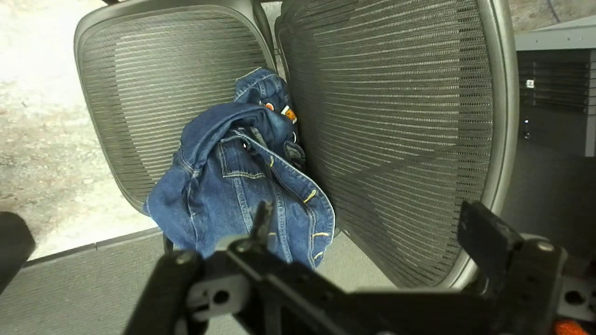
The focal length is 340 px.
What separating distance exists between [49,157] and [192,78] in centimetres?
79.0

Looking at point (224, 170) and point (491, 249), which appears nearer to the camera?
point (491, 249)

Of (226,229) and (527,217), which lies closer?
(226,229)

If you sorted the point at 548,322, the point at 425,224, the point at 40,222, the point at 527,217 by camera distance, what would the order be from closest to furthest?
the point at 548,322 → the point at 425,224 → the point at 40,222 → the point at 527,217

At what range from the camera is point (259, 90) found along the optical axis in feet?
2.481

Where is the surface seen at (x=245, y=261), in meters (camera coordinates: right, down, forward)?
(-0.017, 0.030, 0.108)

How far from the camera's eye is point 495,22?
34.1cm

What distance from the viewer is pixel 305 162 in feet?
2.615

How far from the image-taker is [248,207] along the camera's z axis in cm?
59.0

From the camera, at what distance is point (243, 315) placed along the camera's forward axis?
4.48 inches

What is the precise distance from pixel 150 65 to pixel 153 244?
0.871 m

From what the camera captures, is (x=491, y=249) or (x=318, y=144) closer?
(x=491, y=249)

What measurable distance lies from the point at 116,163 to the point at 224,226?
1.348ft

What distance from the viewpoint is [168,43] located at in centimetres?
75.5

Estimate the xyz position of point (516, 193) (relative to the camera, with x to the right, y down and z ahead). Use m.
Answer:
(0.974, 0.116, 1.534)

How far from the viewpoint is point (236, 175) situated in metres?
0.615

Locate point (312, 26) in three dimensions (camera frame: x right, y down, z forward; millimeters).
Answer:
(24, -251, 607)

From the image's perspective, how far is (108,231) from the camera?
1.350m

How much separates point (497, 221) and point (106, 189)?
1.413 meters

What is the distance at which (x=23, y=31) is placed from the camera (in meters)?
1.077

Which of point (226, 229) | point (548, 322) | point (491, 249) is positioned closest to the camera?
point (548, 322)

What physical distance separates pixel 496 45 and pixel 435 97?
4.02 inches

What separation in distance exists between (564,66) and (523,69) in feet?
0.488
